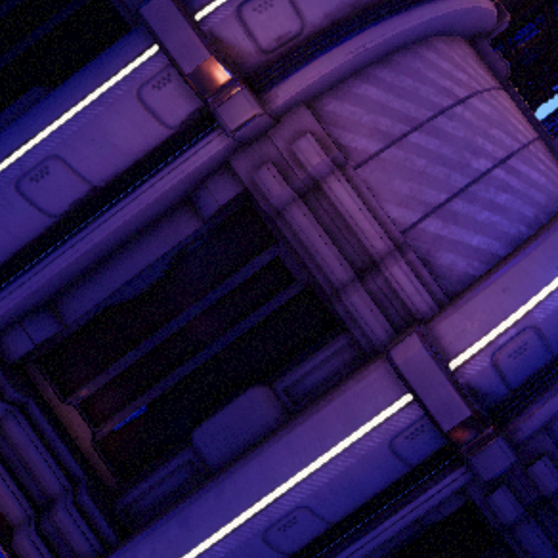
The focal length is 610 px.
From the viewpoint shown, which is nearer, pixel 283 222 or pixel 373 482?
pixel 373 482

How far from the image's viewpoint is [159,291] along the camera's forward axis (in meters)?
8.54

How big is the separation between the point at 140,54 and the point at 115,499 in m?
5.54

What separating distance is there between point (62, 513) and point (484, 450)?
5.19 meters

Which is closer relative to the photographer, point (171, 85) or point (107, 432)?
point (171, 85)

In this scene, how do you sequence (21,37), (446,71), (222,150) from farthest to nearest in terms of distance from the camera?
(21,37), (446,71), (222,150)

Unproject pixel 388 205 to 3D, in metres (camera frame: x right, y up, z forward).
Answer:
(1.38, 0.92, 7.39)

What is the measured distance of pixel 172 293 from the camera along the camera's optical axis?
27.9 feet

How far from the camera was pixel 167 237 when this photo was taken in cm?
829

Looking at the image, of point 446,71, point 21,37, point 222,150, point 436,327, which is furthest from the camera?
point 21,37

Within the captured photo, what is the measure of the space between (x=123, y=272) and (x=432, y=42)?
5149 mm

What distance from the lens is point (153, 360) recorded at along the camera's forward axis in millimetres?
8637

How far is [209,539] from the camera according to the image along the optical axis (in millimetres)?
7271

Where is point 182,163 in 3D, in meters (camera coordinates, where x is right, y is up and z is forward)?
(-1.04, 1.35, 7.29)

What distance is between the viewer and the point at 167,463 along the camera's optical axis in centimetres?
847

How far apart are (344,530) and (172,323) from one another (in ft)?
10.9

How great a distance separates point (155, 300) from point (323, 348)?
2.34 metres

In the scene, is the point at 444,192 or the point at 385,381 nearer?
the point at 385,381

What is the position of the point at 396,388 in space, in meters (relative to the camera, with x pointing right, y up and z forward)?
(1.29, -1.16, 6.57)

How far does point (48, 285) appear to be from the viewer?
8099 millimetres

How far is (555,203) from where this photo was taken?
7797 millimetres

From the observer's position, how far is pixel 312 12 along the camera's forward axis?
6.80 metres

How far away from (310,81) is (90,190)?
9.26ft
